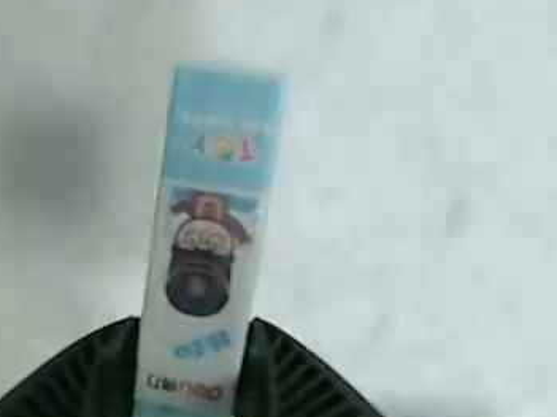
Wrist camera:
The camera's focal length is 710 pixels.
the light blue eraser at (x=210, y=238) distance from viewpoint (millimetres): 111
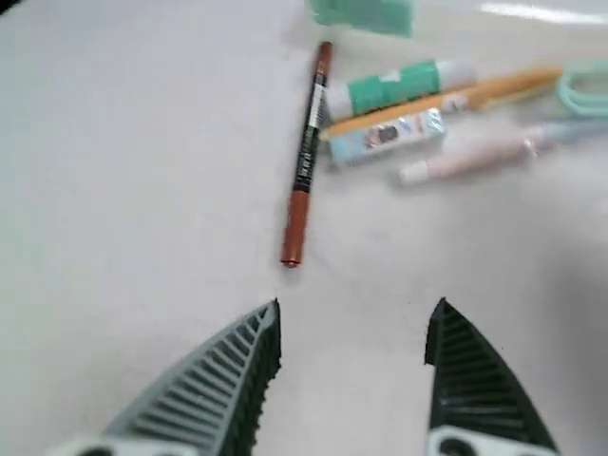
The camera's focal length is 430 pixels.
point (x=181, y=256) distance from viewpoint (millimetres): 262
